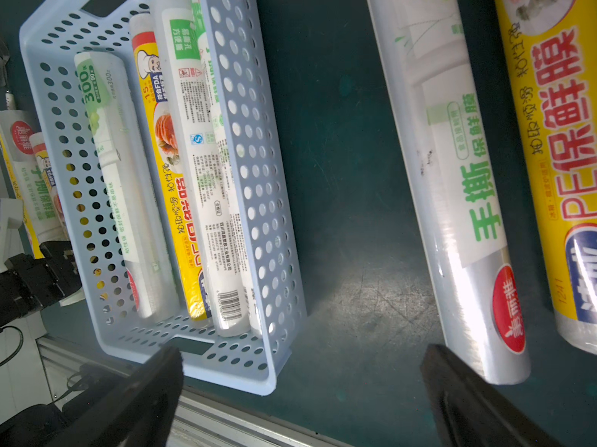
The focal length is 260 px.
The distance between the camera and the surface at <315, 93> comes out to 0.229 m.
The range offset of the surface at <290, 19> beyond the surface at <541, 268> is 0.043 m.
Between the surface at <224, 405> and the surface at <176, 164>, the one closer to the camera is the surface at <176, 164>.
